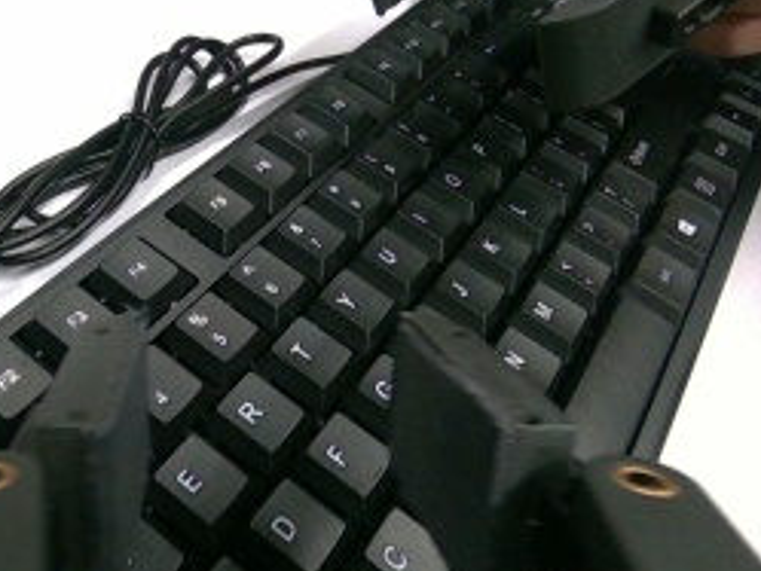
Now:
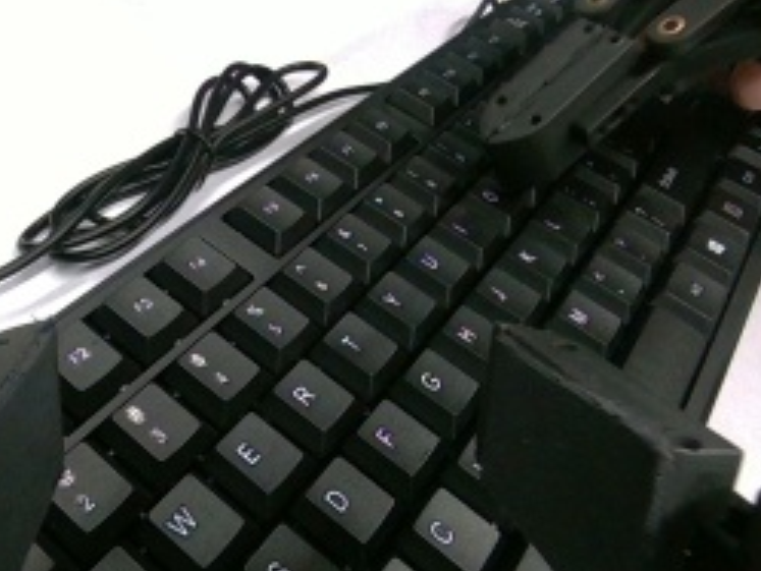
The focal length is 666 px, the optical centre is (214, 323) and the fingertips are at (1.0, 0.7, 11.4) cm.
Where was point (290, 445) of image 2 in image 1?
[235, 469]
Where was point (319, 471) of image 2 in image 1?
[265, 496]
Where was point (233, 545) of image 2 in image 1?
out of view
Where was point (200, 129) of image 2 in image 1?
[145, 113]
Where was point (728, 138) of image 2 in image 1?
[702, 107]
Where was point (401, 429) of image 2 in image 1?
[354, 444]
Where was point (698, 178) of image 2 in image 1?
[669, 152]
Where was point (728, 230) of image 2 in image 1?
[700, 209]
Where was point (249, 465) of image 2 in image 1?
[189, 494]
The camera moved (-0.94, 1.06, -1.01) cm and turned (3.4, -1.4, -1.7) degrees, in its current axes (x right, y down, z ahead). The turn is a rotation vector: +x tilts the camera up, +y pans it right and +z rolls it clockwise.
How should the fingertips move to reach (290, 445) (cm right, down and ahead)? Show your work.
In image 1: (235, 469)
Lens distortion: small
Corrected for the turn = (235, 469) rotated by (-3.4, 1.4, 1.7) degrees = (247, 512)
Shift in y = 512 - 445 = 67 px
Pixels from centre = 512 - 323 = 189 px
Depth = (focal length * move down - pixels from centre * move ahead) / shift = (666 * 1.06 - 189 * (-1.01)) / 67 = (705.96 - (-190.89)) / 67 = 896.85 / 67 = 13.4 cm
Right of the camera = (x - centre x) * depth / focal length = (290 - 214) * 13.4 / 666 = 1.5 cm
Down from the camera = (y - centre y) * depth / focal length = (445 - 323) * 13.4 / 666 = 2.5 cm
From the fingertips = (right, down, depth) - fingertips = (1.5, 2.5, 13.4) - (1.0, 0.7, 11.4) = (0.5, 1.8, 2.0) cm
Between the fingers? no
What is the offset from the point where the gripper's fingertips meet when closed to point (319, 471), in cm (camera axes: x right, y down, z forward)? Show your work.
In image 1: (265, 496)
Lens distortion: small
Corrected for the turn = (265, 496) rotated by (-3.4, 1.4, 1.7) degrees = (277, 541)
Shift in y = 541 - 471 = 70 px
Pixels from centre = 541 - 323 = 218 px
Depth = (focal length * move down - pixels from centre * move ahead) / shift = (666 * 1.06 - 218 * (-1.01)) / 70 = (705.96 - (-220.18)) / 70 = 926.14 / 70 = 13.2 cm
Right of the camera = (x - centre x) * depth / focal length = (319 - 214) * 13.2 / 666 = 2.1 cm
Down from the camera = (y - centre y) * depth / focal length = (471 - 323) * 13.2 / 666 = 2.9 cm
From the fingertips = (right, down, depth) - fingertips = (2.1, 2.9, 13.2) - (1.0, 0.7, 11.4) = (1.1, 2.2, 1.8) cm
Between the fingers? no
